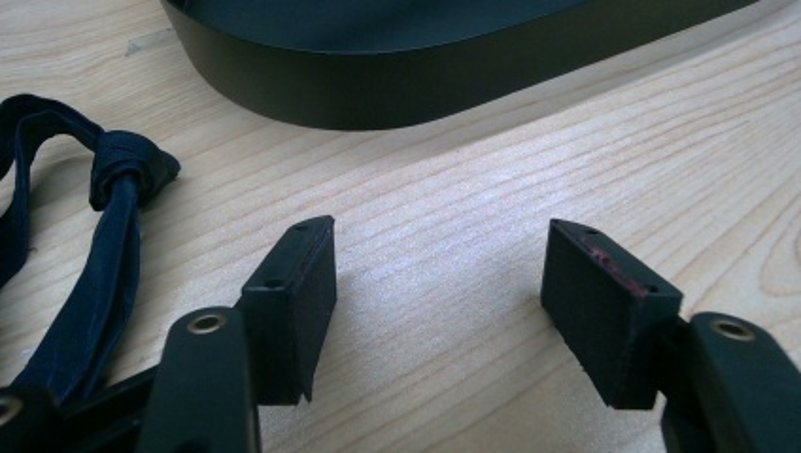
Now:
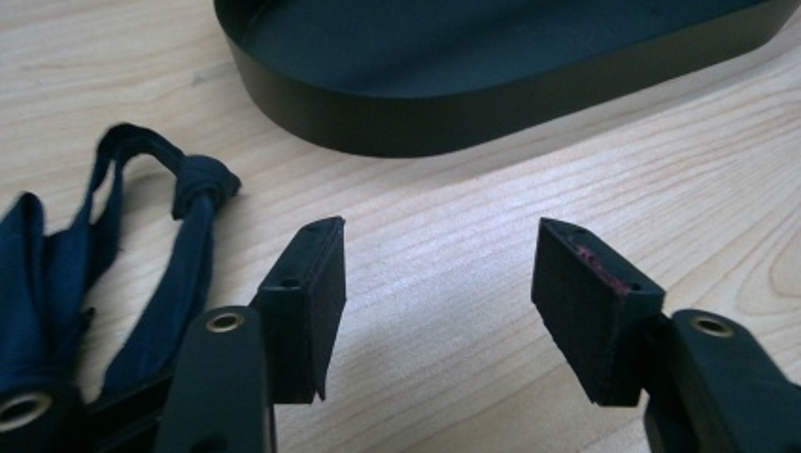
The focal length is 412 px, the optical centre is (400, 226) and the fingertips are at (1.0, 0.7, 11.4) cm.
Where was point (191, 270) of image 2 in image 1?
[111, 271]
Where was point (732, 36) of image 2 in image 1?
out of view
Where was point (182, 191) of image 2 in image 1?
[98, 174]
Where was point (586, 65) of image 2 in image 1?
[580, 14]
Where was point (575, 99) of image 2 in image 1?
[567, 57]
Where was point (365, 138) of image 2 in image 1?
[326, 108]
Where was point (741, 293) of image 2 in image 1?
[764, 271]
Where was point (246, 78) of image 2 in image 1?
[187, 43]
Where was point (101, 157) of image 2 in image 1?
[5, 140]
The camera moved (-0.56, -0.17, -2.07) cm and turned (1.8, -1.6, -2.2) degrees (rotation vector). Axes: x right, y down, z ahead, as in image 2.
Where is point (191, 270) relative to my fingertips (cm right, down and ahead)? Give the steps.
Match in image 1: (111, 271)
Lens distortion: small
With the camera's turn undone = (111, 271) rotated by (-1.8, 1.6, 2.2) degrees = (125, 272)
Disparity in x = 125 - 191 = -66 px
Pixels from centre = 125 - 400 = -275 px
Depth = (focal length * move right - pixels from centre * move ahead) / disparity = (412 * (-0.56) - (-275) * (-2.07)) / (-66) = (-230.72 - 569.25) / (-66) = -799.97 / (-66) = 12.1 cm
Right of the camera = (x - centre x) * depth / focal length = (191 - 400) * 12.1 / 412 = -6.1 cm
Down from the camera = (y - centre y) * depth / focal length = (270 - 226) * 12.1 / 412 = 1.3 cm
From the fingertips = (right, down, depth) - fingertips = (-6.1, 1.3, 12.1) - (1.0, 0.7, 11.4) = (-7.1, 0.6, 0.7) cm
Would the fingertips close on that exact spot? no
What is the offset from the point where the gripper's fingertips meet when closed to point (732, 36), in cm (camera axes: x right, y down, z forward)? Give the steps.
Match in image 1: out of view, so can't triangulate
Estimated depth ≈ 17.4 cm
Right of the camera ≈ 14.2 cm
Down from the camera ≈ -8.1 cm
From the fingertips = (right, down, depth) - fingertips = (14.2, -8.1, 17.4) - (1.0, 0.7, 11.4) = (13.2, -8.8, 6.0) cm
Would the fingertips close on that exact spot? no
